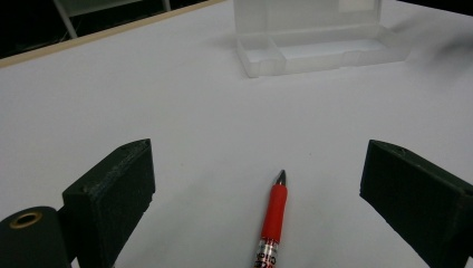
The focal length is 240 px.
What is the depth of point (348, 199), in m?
0.175
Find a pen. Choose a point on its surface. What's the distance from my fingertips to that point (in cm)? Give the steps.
Where the fingertips would meet: pixel (257, 150), depth ≈ 11.4 cm
Pen: pixel (267, 254), depth ≈ 13.9 cm
Ahead = object depth - fingertip depth = 13.9 - 11.4 = 2.5 cm
Right of the fingertips ≈ 0.8 cm
Down from the fingertips ≈ 6.2 cm
Distance = sqrt(ahead^2 + right^2 + down^2) = sqrt(2.5^2 + 0.8^2 + 6.2^2) = 6.7 cm
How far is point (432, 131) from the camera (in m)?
0.221
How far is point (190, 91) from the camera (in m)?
0.272
